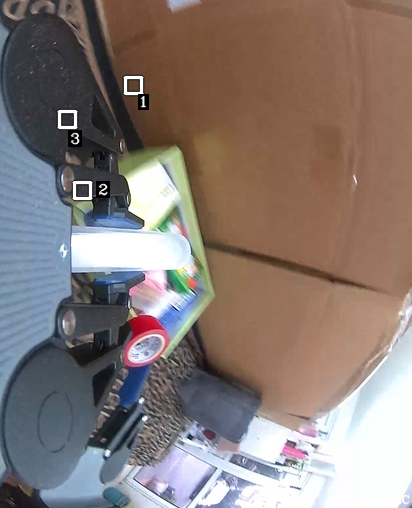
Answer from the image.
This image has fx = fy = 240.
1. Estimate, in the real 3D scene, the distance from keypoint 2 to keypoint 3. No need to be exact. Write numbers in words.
twenty-three millimetres
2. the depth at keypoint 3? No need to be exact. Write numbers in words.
fifty-one millimetres
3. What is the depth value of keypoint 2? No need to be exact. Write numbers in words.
sixty-six millimetres
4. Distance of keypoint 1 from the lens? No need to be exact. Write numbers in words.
two hundred sixty-eight millimetres
